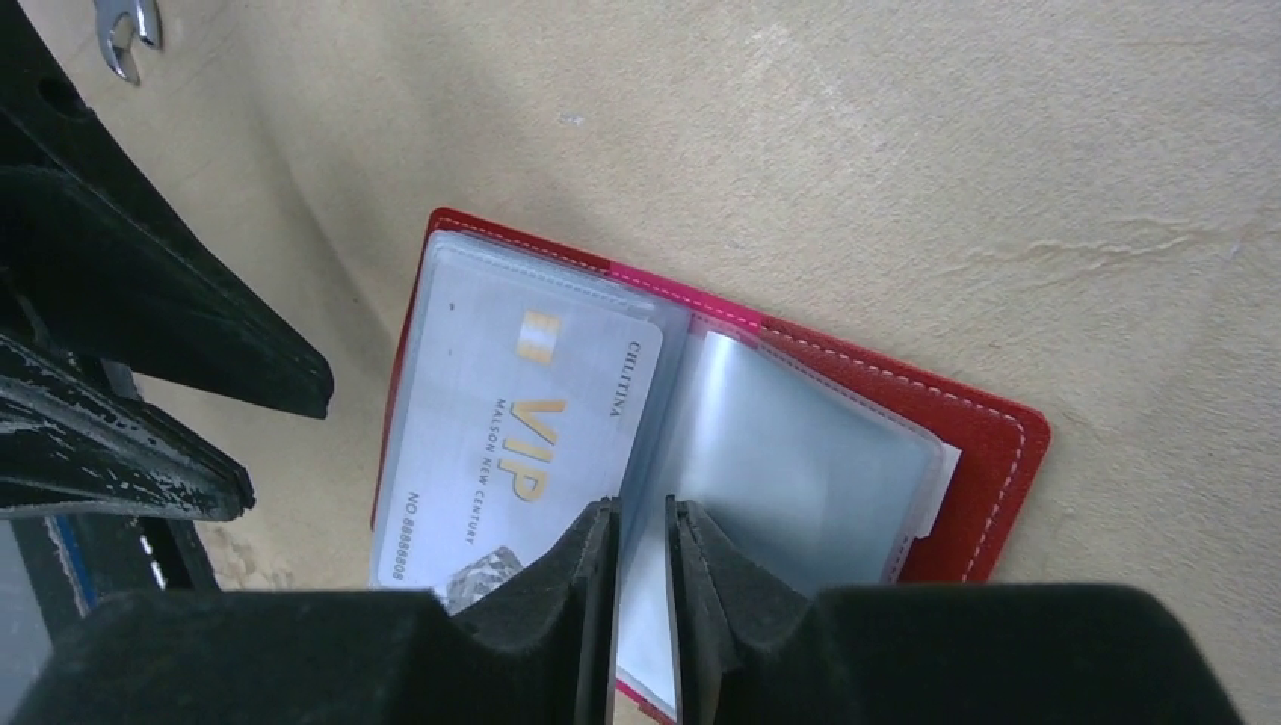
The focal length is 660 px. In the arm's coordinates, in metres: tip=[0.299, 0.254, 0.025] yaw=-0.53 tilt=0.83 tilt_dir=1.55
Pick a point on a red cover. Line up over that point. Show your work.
Red cover: pixel (999, 431)
Going straight down, the gripper lands at: (655, 524)
Error right in the picture ~ 0.071 m
Error up in the picture ~ 0.024 m
Picture right, in the arm's axes = (cos(yaw), sin(yaw)) = (cos(-0.53), sin(-0.53)) = (0.863, -0.506)
Picture up, in the arm's axes = (-sin(yaw), cos(yaw)) = (0.506, 0.863)
Move = error right * picture right + error up * picture up = 0.071 * (0.863, -0.506) + 0.024 * (0.506, 0.863) = (0.073, -0.015) m
Target = tip + move = (0.299, 0.254) + (0.073, -0.015) = (0.372, 0.239) m
Length of the move = sqrt(0.073**2 + (-0.015)**2) = 0.075 m
Lined up before moving (within 0.02 m)? 0.075 >= 0.02, so no
